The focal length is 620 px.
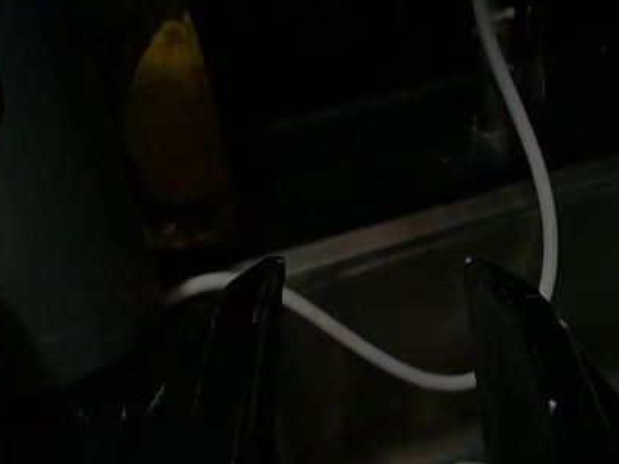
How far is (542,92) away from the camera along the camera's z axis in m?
0.462

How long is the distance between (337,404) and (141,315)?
0.544 ft

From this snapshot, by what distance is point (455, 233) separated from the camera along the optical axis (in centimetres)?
47.6

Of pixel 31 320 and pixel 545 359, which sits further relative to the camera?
pixel 31 320

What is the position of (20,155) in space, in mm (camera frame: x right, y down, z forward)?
(-134, -35, 289)

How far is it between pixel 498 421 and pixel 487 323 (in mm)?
15

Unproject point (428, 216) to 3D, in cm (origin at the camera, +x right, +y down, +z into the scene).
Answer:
(9.3, -1.2, 48.0)

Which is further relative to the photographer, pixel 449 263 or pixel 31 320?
pixel 449 263

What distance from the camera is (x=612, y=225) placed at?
0.503 m

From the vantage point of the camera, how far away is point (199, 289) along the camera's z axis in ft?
1.309

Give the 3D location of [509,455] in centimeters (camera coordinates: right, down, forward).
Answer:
(2.6, 2.9, 8.1)

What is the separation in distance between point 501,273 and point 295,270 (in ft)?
1.164

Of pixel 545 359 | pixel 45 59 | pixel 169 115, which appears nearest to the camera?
pixel 545 359

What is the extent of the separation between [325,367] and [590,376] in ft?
1.221

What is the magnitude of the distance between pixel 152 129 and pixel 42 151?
0.156 m

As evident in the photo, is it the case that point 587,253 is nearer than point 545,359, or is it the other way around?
point 545,359

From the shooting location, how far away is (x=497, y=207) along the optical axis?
0.486 m

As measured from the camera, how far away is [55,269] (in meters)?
0.315

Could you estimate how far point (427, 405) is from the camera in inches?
19.60

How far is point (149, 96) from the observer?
0.437m

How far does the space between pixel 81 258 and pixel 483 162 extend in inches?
13.21

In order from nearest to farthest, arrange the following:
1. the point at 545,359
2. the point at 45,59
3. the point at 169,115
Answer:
the point at 545,359 < the point at 45,59 < the point at 169,115

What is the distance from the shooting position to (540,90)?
462 millimetres
